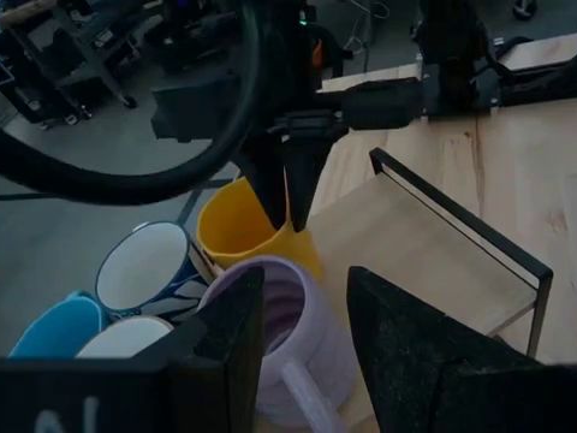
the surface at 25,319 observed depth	203.1 cm
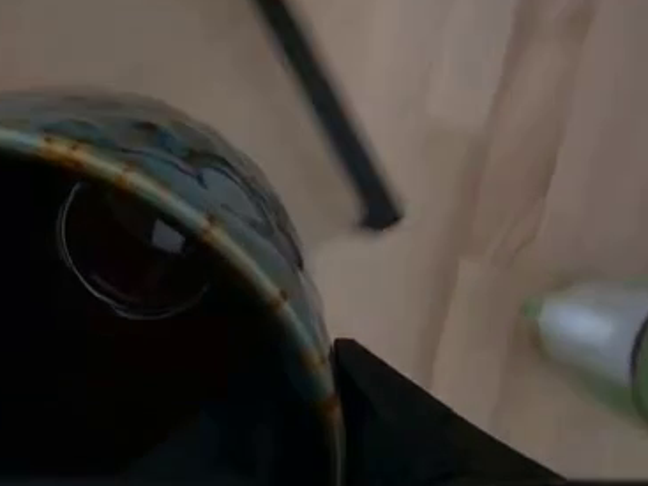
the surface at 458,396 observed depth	38.8 cm
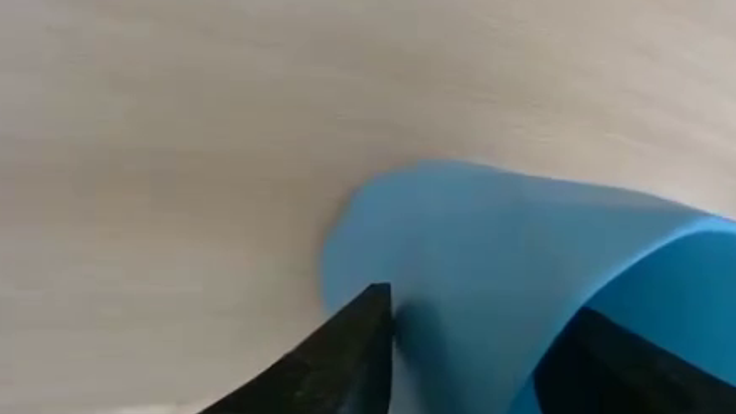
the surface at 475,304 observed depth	10.3 cm
